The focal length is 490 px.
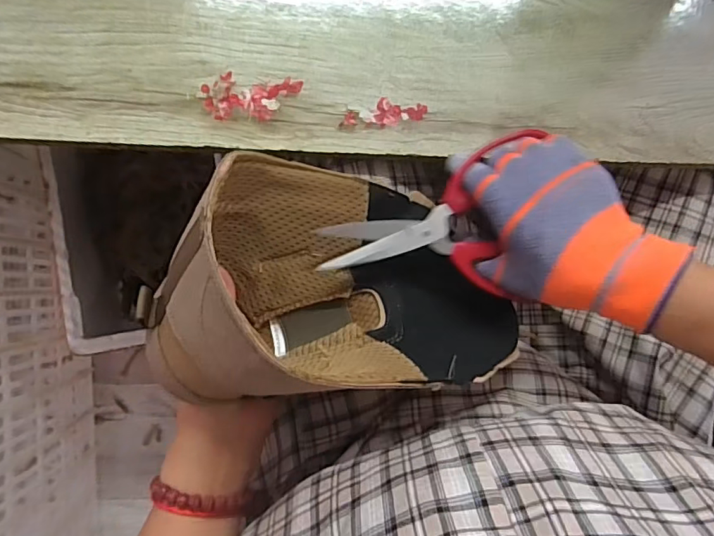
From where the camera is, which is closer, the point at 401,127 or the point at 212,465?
the point at 212,465

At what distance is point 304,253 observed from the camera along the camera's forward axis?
353 mm

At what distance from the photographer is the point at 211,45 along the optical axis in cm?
37.0

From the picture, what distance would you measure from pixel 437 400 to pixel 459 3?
1.017ft

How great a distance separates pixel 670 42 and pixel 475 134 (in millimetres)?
188

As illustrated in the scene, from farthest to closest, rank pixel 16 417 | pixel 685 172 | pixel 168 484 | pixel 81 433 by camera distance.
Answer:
pixel 81 433, pixel 16 417, pixel 685 172, pixel 168 484

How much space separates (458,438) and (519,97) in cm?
26.9

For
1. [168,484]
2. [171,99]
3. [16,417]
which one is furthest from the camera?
[16,417]

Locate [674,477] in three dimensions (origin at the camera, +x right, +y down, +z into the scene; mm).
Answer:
(152, 100, 227)

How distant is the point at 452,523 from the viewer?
199mm

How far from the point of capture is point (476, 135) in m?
0.375

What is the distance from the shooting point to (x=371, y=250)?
333 mm

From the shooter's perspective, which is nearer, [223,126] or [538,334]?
[223,126]

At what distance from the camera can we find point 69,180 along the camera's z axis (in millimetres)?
735

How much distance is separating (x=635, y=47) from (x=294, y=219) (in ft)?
1.026

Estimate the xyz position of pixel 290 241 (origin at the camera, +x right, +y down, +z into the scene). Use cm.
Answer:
(-4.6, -1.9, 34.9)

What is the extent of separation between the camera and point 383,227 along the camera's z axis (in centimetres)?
35.1

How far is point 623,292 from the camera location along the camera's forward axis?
29.9cm

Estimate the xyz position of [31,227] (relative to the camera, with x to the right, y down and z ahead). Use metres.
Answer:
(-0.434, -0.055, 0.683)

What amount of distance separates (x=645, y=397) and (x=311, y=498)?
28.6 centimetres

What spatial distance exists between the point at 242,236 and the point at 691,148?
0.362 m

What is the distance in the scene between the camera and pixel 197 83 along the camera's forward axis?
0.368 meters

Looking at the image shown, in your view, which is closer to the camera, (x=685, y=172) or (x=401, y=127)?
(x=401, y=127)
